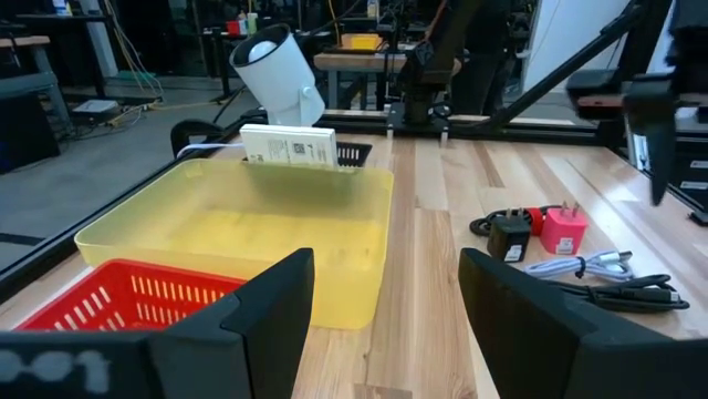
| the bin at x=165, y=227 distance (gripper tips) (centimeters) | 36.6 |
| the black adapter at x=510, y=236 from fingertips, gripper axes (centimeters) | right: 14.1 / down: 9.6 / forward: 22.5 |
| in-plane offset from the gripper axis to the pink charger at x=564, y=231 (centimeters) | right: 20.7 / down: 9.9 |
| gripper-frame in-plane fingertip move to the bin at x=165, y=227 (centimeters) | left: 22.5 / down: 10.6 |
